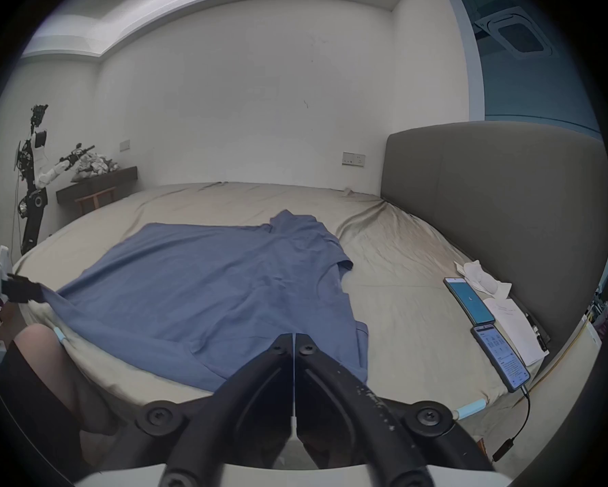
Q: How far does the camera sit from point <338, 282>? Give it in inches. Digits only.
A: 14.2
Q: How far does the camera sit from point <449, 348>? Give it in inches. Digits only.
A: 8.9
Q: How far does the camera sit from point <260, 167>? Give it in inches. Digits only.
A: 55.3
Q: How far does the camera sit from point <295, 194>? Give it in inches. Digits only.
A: 45.0
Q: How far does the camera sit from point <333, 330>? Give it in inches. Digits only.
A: 10.3
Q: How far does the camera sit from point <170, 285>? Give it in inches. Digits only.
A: 12.2
